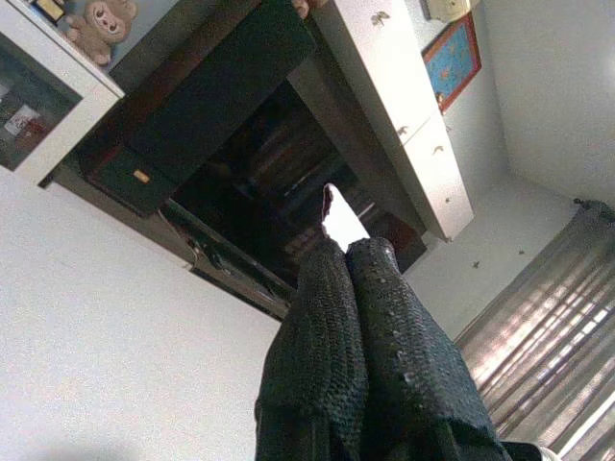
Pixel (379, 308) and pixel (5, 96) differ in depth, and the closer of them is pixel (379, 308).
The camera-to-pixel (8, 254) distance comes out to 15.7 inches.
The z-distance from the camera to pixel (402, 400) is 2.2 inches.
